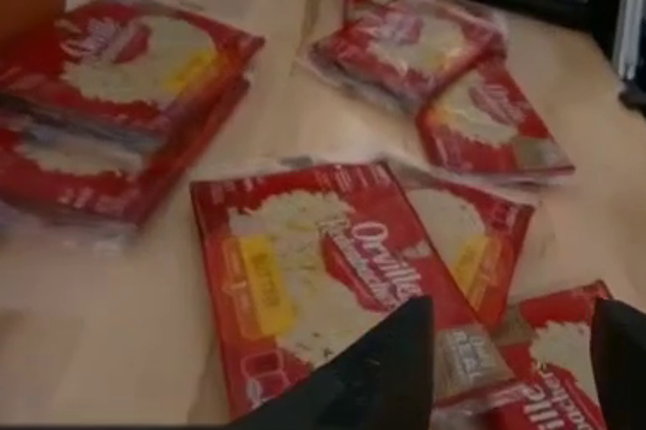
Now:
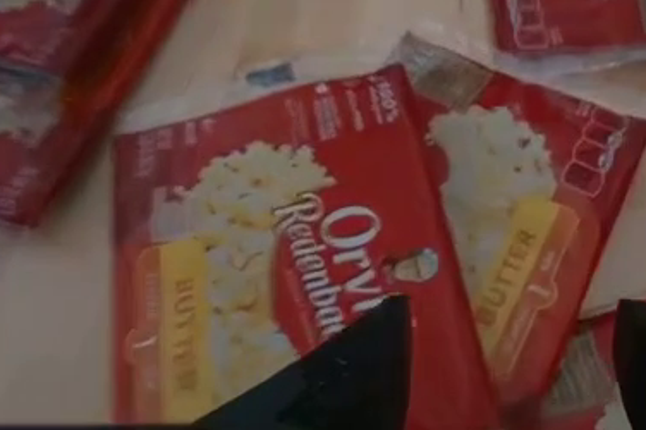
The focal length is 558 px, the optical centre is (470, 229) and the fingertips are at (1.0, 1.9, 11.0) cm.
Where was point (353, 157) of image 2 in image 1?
[364, 199]
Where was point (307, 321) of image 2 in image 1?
[351, 274]
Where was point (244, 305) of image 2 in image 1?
[307, 266]
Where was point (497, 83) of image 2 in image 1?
[439, 180]
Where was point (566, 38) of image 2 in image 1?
[474, 166]
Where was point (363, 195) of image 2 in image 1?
[375, 217]
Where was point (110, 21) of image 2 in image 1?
[191, 118]
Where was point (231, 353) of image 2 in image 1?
[303, 288]
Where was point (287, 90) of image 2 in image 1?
[314, 166]
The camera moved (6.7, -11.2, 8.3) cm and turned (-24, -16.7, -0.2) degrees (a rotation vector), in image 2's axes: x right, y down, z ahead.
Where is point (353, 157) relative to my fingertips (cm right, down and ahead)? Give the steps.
In image 1: (364, 199)
Lens distortion: small
With the camera's turn undone = (364, 199) rotated by (24, 16.7, 0.2) degrees = (528, -56)
Disparity in y = -56 - 157 = -213 px
Pixels from centre = -56 - 229 = -285 px
Depth = (focal length × move down - pixels from centre × move ahead) / disparity = (558 × (-11.2) - (-285) × 8.3) / (-213) = (-6249.6 - (-2365.5)) / (-213) = -3884.1 / (-213) = 18.2 cm
Right of the camera = (x - centre x) × depth / focal length = (353 - 470) × 18.2 / 558 = -3.8 cm
Down from the camera = (y - centre y) × depth / focal length = (157 - 229) × 18.2 / 558 = -2.3 cm
Offset = (right, down, depth) - fingertips = (-3.8, -2.3, 18.2) - (1.0, 1.9, 11.0) = (-4.8, -4.2, 7.2) cm
Between the fingers? no
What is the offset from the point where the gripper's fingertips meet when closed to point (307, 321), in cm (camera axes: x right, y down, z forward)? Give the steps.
In image 1: (351, 274)
Lens distortion: small
With the camera's turn undone = (351, 274) rotated by (24, 16.7, 0.2) degrees = (516, 32)
Disparity in y = 32 - 321 = -289 px
Pixels from centre = 32 - 229 = -197 px
Depth = (focal length × move down - pixels from centre × move ahead) / disparity = (558 × (-11.2) - (-197) × 8.3) / (-289) = (-6249.6 - (-1635.1)) / (-289) = -4614.5 / (-289) = 16.0 cm
Right of the camera = (x - centre x) × depth / focal length = (307 - 470) × 16.0 / 558 = -4.7 cm
Down from the camera = (y - centre y) × depth / focal length = (321 - 229) × 16.0 / 558 = 2.6 cm
Offset = (right, down, depth) - fingertips = (-4.7, 2.6, 16.0) - (1.0, 1.9, 11.0) = (-5.7, 0.7, 5.0) cm
Between the fingers? no
